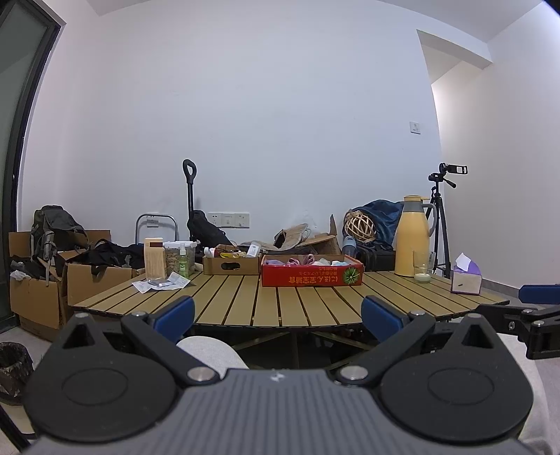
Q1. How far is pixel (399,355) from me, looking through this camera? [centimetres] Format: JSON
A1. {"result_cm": 6.6}

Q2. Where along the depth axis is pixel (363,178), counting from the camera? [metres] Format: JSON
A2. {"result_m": 1.558}

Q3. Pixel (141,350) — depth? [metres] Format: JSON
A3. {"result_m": 0.073}

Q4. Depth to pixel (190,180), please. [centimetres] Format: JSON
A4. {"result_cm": 128.5}

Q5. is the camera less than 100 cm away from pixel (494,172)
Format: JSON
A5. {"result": false}

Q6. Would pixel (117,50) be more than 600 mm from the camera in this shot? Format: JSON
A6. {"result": true}

